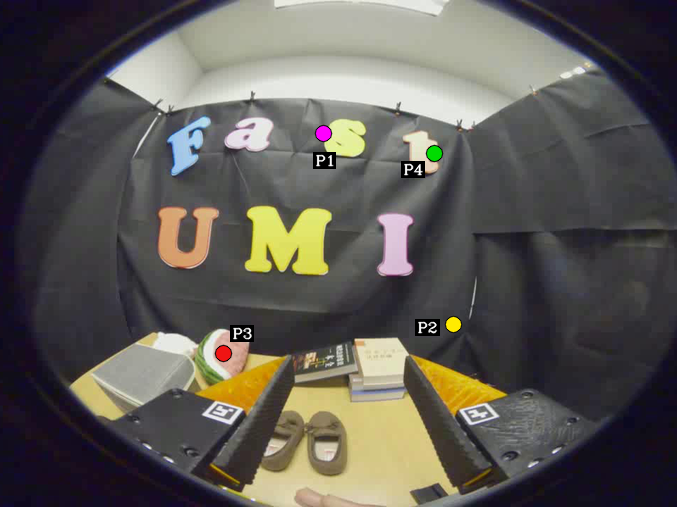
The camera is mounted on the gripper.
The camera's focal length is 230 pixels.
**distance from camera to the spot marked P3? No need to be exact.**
55 centimetres

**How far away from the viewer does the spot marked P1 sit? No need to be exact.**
95 centimetres

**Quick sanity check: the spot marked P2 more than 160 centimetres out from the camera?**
no

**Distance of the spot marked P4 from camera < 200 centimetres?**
yes

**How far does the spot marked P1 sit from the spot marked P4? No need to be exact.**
57 centimetres

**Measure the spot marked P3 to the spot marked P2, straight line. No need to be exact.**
97 centimetres

